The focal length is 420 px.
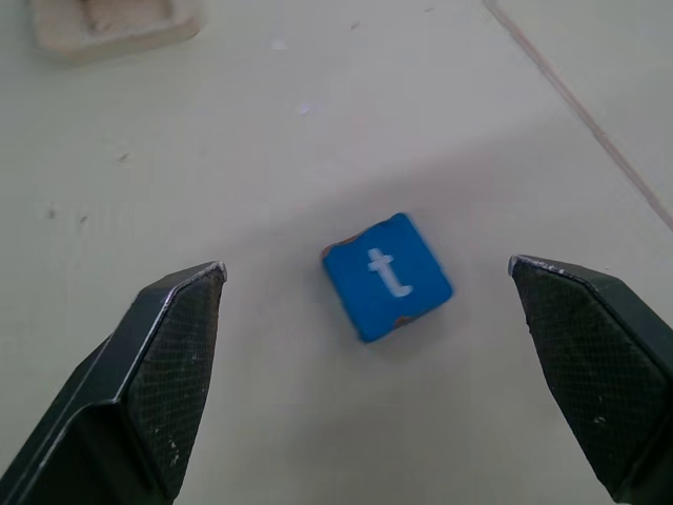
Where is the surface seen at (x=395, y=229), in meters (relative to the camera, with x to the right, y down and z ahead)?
(0.021, -0.007, 0.132)

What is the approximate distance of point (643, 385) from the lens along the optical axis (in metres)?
0.06

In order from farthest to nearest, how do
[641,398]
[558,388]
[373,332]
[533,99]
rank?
[533,99]
[373,332]
[558,388]
[641,398]

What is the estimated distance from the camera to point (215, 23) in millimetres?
179

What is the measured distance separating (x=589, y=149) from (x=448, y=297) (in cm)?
9.3

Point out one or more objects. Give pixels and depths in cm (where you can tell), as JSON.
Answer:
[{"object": "table", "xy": [263, 136]}, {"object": "tray", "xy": [110, 24], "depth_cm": 17.5}]

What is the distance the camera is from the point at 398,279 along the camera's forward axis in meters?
0.12

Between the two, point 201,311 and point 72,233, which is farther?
point 72,233

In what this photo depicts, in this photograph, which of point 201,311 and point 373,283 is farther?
point 373,283

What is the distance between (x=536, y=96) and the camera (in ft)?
0.56

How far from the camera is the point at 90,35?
17.2 centimetres

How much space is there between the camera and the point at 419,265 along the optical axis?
0.416 ft

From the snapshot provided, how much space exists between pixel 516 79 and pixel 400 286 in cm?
11.3

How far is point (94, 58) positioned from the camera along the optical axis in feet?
0.55

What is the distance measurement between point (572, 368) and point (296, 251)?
8.5 centimetres

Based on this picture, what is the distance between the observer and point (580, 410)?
0.07m

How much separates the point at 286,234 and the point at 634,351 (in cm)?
10.0

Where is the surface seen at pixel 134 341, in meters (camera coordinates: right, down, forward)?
(-0.031, 0.014, 0.064)
